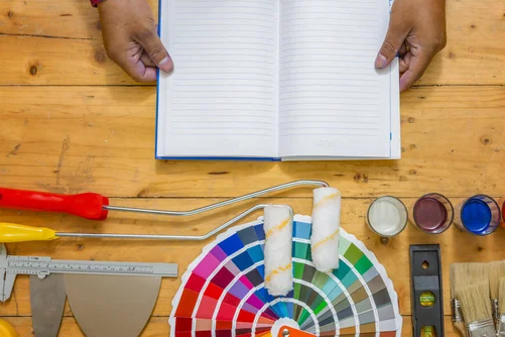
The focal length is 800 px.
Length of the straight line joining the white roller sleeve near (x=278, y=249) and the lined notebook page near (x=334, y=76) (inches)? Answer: 9 inches
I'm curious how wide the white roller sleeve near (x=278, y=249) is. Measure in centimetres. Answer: Just about 3 centimetres.
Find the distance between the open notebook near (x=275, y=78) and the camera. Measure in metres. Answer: Somewhere near 1.02 metres.
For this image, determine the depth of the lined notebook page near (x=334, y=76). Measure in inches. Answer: Around 40 inches.
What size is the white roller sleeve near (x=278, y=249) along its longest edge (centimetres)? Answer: Around 11 centimetres long.
